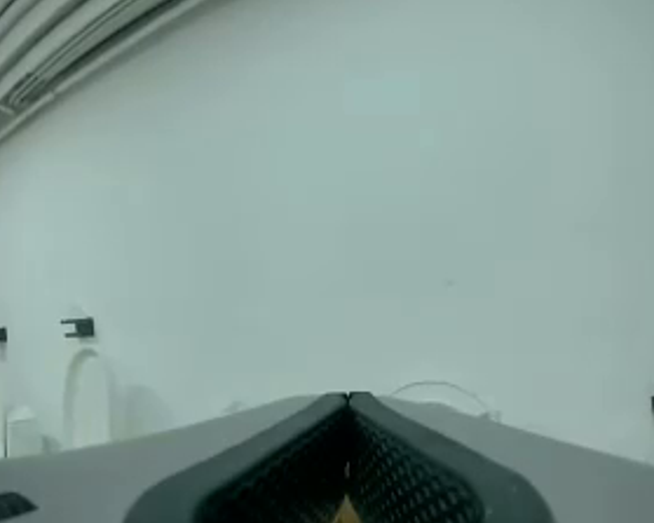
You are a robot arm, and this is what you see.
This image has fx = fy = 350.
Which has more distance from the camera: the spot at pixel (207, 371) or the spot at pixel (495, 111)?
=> the spot at pixel (207, 371)
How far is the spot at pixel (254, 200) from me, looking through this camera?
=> 1.29 m
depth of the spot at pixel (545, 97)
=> 0.93 m
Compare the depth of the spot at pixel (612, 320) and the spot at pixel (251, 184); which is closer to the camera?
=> the spot at pixel (612, 320)
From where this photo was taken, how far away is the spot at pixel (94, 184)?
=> 1.64 m
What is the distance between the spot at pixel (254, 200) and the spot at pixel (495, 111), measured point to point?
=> 0.90 m
